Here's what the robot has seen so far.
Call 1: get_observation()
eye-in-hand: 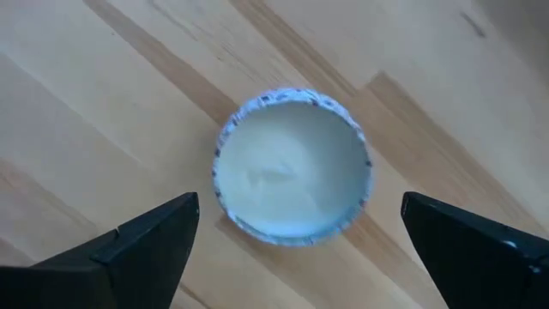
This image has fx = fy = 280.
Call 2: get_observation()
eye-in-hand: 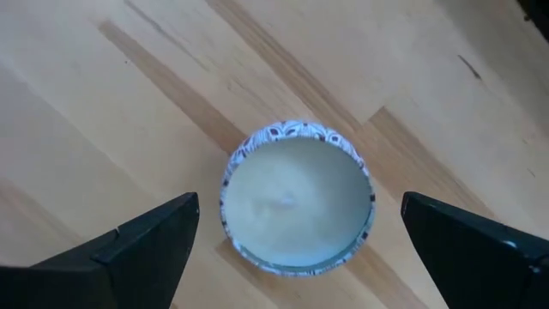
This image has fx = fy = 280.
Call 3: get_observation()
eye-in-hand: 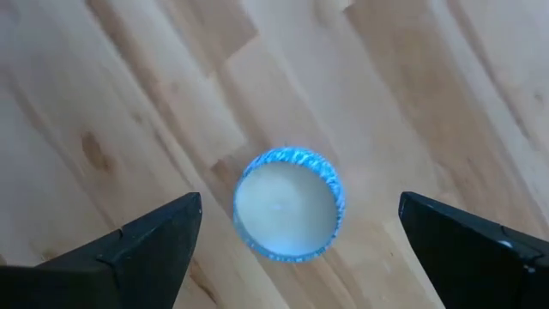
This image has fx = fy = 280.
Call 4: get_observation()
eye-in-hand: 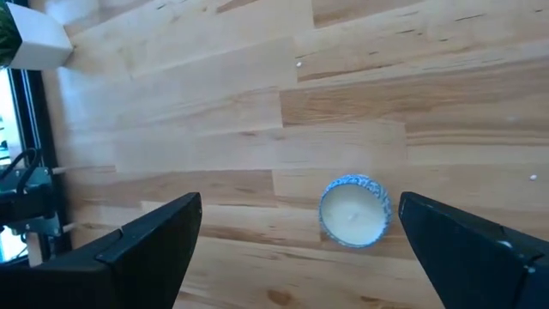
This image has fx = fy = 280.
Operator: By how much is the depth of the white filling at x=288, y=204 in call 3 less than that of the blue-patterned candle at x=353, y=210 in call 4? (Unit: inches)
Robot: 3.5
